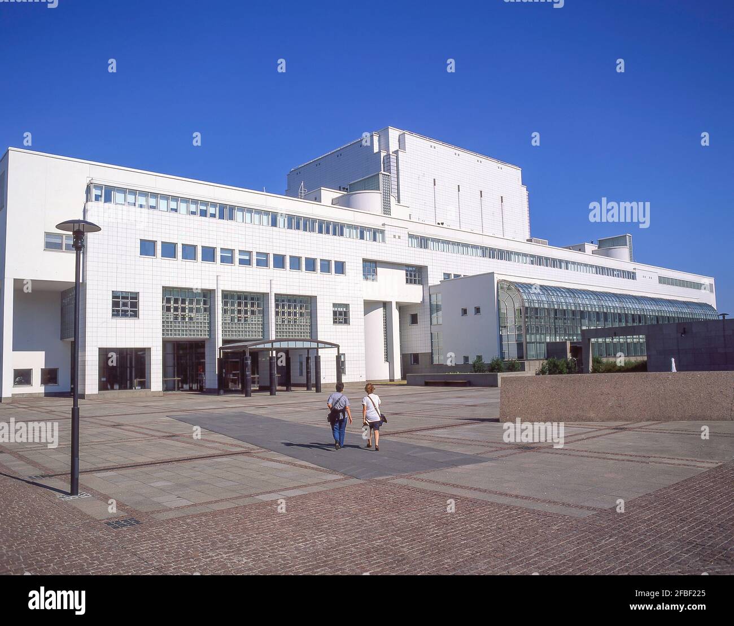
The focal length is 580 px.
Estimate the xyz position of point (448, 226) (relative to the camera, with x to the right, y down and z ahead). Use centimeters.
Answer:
(974, -1046, 6950)

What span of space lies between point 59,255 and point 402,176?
39.4 meters

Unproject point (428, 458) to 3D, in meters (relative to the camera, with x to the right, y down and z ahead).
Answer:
(1.28, 3.03, 12.03)

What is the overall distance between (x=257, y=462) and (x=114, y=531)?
197 inches

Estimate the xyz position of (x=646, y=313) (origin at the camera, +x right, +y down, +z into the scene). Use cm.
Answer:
(3137, 0, 6481)

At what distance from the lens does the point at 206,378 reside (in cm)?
4347

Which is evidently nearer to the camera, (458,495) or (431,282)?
(458,495)

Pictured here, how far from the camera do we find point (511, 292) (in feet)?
162

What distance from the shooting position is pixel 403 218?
189ft

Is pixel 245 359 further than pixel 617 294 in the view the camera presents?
No

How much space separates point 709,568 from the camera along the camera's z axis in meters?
5.40

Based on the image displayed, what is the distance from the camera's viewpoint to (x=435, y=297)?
57.0 metres

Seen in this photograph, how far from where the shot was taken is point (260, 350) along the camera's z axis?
48.8 m

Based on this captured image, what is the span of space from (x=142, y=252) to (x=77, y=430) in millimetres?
32399

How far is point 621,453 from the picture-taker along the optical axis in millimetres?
11992

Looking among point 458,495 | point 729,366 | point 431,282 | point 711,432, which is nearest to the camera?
point 458,495

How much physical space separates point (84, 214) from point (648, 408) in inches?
1347

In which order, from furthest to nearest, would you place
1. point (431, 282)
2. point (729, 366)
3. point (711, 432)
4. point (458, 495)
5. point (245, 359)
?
point (431, 282), point (245, 359), point (729, 366), point (711, 432), point (458, 495)

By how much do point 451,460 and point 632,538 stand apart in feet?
18.1

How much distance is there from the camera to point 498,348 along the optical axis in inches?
1918

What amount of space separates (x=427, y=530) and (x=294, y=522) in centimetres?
171

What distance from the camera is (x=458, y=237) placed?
6194 cm

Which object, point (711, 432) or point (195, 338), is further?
point (195, 338)
